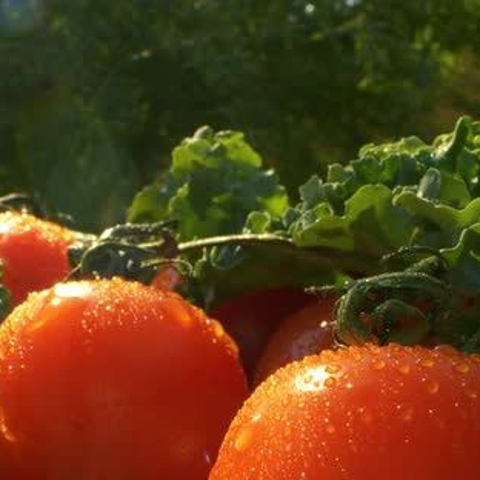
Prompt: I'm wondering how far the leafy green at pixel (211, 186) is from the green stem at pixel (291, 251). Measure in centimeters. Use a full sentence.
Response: The real-world distance between the green stem at pixel (291, 251) and the leafy green at pixel (211, 186) is approximately 9.9 cm.

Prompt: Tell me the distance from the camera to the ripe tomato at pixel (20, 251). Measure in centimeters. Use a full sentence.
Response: The photo places the ripe tomato at pixel (20, 251) at a depth of 61.2 cm.

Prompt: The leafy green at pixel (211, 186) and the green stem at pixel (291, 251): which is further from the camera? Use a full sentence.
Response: Of the leafy green at pixel (211, 186) and the green stem at pixel (291, 251), the one sitting further away is the leafy green.

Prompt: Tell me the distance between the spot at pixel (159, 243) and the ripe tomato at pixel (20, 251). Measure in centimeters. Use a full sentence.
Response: A string stretched from the spot at pixel (159, 243) to the ripe tomato at pixel (20, 251) would measure 7.5 cm.

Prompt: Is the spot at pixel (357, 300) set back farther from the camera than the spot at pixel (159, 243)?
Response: no

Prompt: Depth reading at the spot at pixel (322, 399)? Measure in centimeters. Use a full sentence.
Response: The distance between the lens and the spot at pixel (322, 399) is 42.7 cm.

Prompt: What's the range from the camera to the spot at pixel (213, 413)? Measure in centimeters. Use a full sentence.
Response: Along the camera's viewing axis, the spot at pixel (213, 413) is 48.3 cm out.

